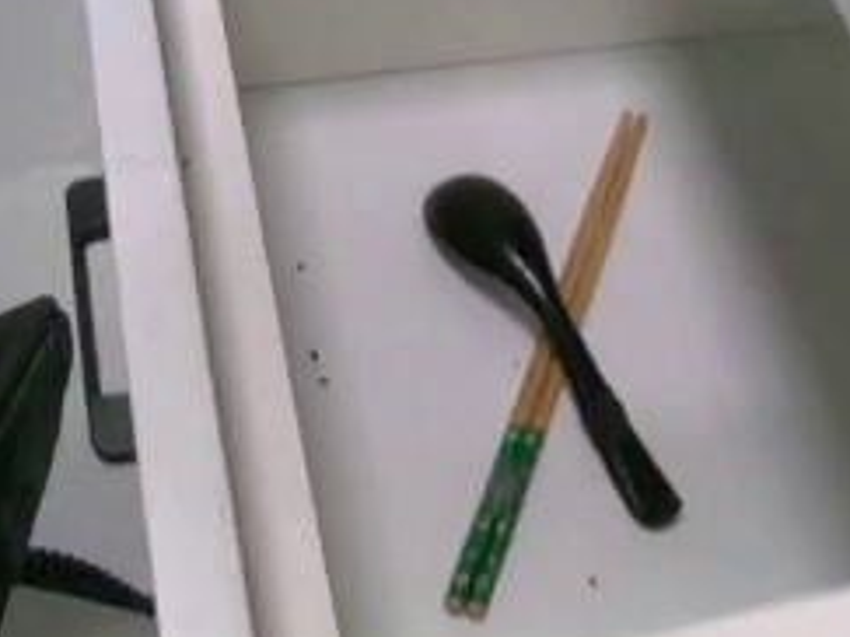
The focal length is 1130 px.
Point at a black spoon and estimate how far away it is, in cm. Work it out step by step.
Position in the image: (480, 222)
Endpoints: (447, 179), (680, 503)
Apparent size = √((680 − 447)² + (503 − 179)²) = 399 px
Actual size ≈ 15.5 cm
Distance = focal length × actual size ÷ apparent size = 1130 × 15.5 ÷ 399 = 43.9 cm
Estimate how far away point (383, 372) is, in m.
0.428
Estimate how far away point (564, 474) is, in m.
0.409
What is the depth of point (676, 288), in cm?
44.7
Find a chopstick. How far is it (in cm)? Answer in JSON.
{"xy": [487, 540], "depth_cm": 39.6}
